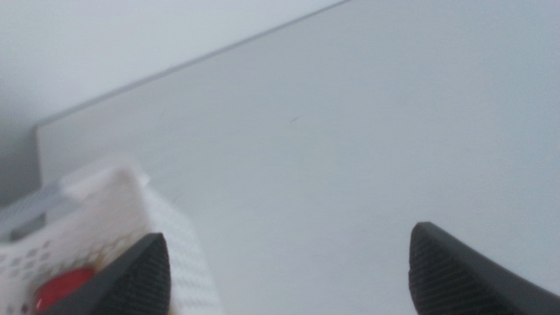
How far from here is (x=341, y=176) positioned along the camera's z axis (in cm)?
38.8

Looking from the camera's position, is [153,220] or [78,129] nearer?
[153,220]

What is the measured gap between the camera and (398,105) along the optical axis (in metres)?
0.406

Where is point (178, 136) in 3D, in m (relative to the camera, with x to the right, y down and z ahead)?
(-0.113, -0.024, 0.439)

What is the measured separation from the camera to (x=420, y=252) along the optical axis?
0.110 m

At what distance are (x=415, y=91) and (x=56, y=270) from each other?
38.8 centimetres

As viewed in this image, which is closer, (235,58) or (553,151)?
(553,151)

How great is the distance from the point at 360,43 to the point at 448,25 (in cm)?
9.4

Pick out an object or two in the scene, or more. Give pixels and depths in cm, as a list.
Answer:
- dustbin (96, 218): 31.9 cm
- can (60, 287): 36.1 cm

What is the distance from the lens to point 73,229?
324mm

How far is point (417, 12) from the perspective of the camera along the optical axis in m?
0.442

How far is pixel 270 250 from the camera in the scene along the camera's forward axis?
373 millimetres

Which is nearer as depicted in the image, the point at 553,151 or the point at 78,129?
the point at 553,151

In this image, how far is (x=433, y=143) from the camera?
384 mm

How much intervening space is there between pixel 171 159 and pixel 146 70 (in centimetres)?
11.8

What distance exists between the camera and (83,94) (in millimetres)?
473

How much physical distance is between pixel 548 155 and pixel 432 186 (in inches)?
4.18

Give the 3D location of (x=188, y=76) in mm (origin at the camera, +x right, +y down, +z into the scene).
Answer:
(-107, -95, 467)
